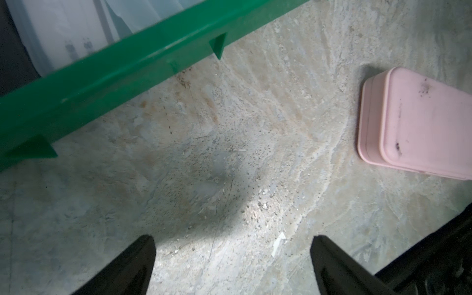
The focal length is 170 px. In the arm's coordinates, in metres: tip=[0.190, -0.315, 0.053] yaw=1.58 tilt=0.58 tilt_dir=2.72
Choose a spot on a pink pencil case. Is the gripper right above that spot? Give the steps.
Pink pencil case: pixel (415, 121)
Where the gripper would land: (219, 214)
Gap right in the image ~ 0.187 m
Gap up in the image ~ 0.077 m
Image right, in the arm's axes = (cos(yaw), sin(yaw)) = (cos(1.58), sin(1.58)) = (-0.009, 1.000)
Image up, in the arm's axes = (-sin(yaw), cos(yaw)) = (-1.000, -0.009)
Move = gap right * image right + gap up * image up = 0.187 * (-0.009, 1.000) + 0.077 * (-1.000, -0.009) = (-0.079, 0.186) m
Goal = tip + move = (0.190, -0.315) + (-0.079, 0.186) = (0.111, -0.129) m
Distance to move = sqrt((-0.079)**2 + 0.186**2) = 0.202 m
Lined up (within 0.02 m)? 0.202 >= 0.02, so no
